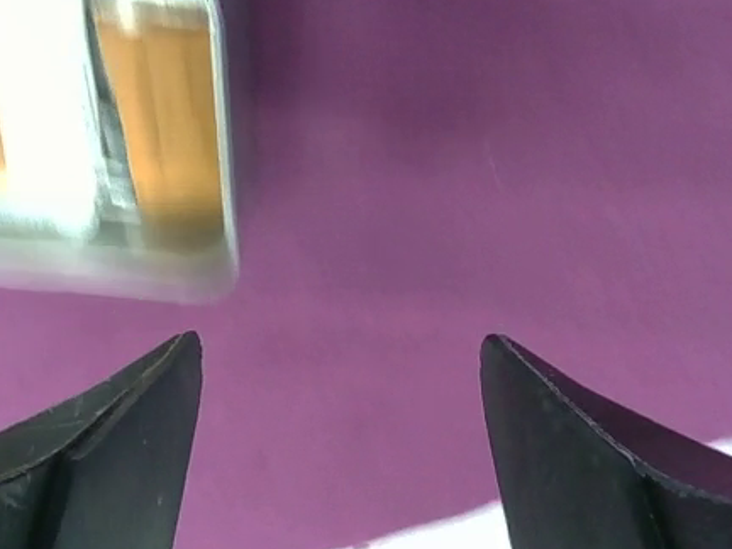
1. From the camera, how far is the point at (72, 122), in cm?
15.8 centimeters
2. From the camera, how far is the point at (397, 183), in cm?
18.1 centimeters
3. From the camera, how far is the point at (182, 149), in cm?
17.0 centimeters
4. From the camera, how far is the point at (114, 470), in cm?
9.0 centimeters
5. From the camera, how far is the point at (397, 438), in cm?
26.6 centimeters
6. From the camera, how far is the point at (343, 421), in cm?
26.0 centimeters
